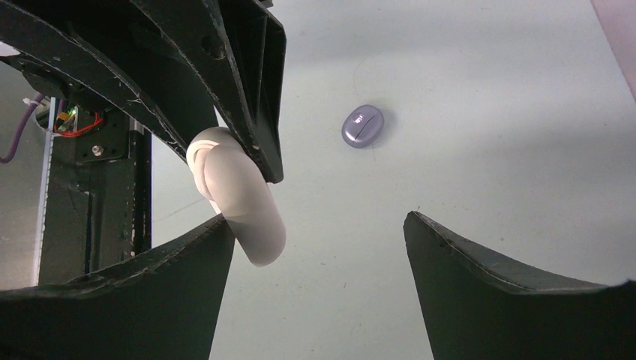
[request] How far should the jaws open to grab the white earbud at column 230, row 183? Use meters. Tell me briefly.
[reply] The real-world width of the white earbud at column 230, row 183 is close to 0.025m.
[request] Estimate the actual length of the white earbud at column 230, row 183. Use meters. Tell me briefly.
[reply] The longest visible dimension of the white earbud at column 230, row 183 is 0.064m.
